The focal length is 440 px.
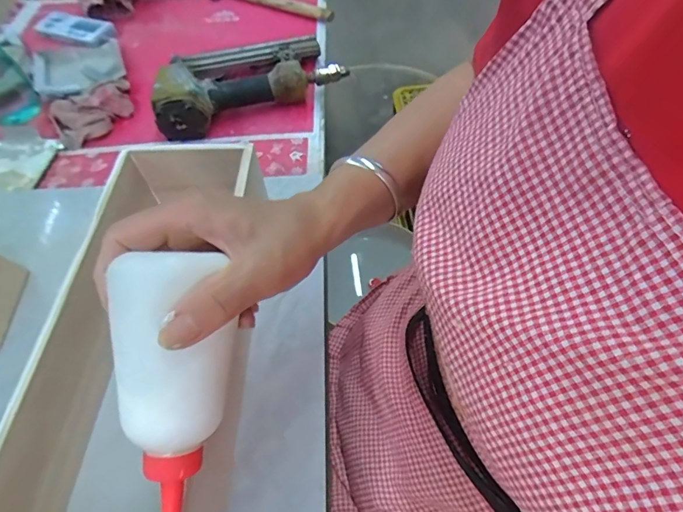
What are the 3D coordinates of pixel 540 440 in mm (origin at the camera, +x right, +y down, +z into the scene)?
(75, 69, 160)

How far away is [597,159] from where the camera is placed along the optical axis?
0.164m

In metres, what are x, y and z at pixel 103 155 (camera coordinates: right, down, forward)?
(-0.302, -0.128, 0.571)

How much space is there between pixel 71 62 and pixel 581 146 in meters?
0.765

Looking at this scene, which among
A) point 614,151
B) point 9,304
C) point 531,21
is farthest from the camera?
point 9,304

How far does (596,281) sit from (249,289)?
15.3cm

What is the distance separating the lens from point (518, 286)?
0.597ft

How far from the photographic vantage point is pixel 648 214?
14.8 cm

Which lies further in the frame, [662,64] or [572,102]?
[572,102]

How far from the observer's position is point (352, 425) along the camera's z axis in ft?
1.291

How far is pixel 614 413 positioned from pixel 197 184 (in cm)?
41.1

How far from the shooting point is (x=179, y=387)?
8.58 inches

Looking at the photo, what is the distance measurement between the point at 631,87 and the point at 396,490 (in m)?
0.300

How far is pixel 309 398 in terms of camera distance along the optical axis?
366 mm

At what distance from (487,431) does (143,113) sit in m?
0.599

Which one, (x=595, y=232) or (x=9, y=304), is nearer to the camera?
(x=595, y=232)

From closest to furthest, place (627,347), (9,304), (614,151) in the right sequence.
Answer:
(627,347)
(614,151)
(9,304)

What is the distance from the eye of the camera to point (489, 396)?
0.595 feet

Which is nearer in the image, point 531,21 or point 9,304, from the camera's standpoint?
point 531,21

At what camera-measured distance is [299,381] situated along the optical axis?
37.3cm

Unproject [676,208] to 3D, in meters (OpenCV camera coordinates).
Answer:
(0.111, -0.016, 0.140)

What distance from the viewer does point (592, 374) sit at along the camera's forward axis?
0.145 metres

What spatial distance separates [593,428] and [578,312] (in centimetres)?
3.9
